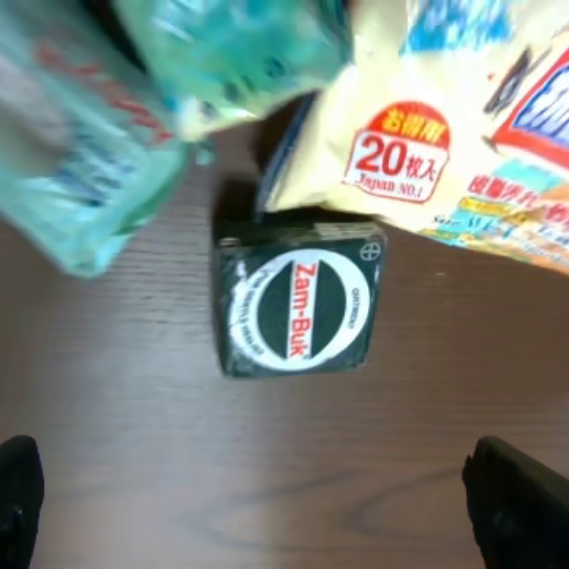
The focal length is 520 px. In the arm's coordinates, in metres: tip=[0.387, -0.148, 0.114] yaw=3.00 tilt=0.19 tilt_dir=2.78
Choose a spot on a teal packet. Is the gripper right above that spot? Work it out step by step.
Teal packet: pixel (41, 127)
Spot straight below the gripper: (190, 224)
Error right in the picture ≈ -0.044 m
Error up in the picture ≈ 0.044 m
Picture right, in the arm's axes = (cos(yaw), sin(yaw)) = (cos(3.00), sin(3.00)) = (-0.990, 0.141)
Picture up, in the arm's axes = (-sin(yaw), cos(yaw)) = (-0.141, -0.990)
Move = error right · picture right + error up · picture up = -0.044 · (-0.990, 0.141) + 0.044 · (-0.141, -0.990) = (0.037, -0.050) m
New position = tip + move = (0.387, -0.148) + (0.037, -0.050) = (0.424, -0.198) m
Distance to move = √(0.037² + (-0.050)²) = 0.062 m
Lined up (within 0.02 m)? 0.062 ≥ 0.02, so no
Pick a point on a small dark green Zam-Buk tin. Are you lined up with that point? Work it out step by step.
Small dark green Zam-Buk tin: pixel (297, 304)
Spot straight below the gripper: (190, 224)
Error right in the picture ≈ 0.037 m
Error up in the picture ≈ -0.025 m
Picture right, in the arm's axes = (cos(yaw), sin(yaw)) = (cos(3.00), sin(3.00)) = (-0.990, 0.141)
Picture up, in the arm's axes = (-sin(yaw), cos(yaw)) = (-0.141, -0.990)
Move = error right · picture right + error up · picture up = 0.037 · (-0.990, 0.141) + (-0.025) · (-0.141, -0.990) = (-0.033, 0.030) m
New position = tip + move = (0.387, -0.148) + (-0.033, 0.030) = (0.354, -0.118) m
Distance to move = √((-0.033)² + 0.030²) = 0.045 m
Lined up (within 0.02 m)? 0.045 ≥ 0.02, so no
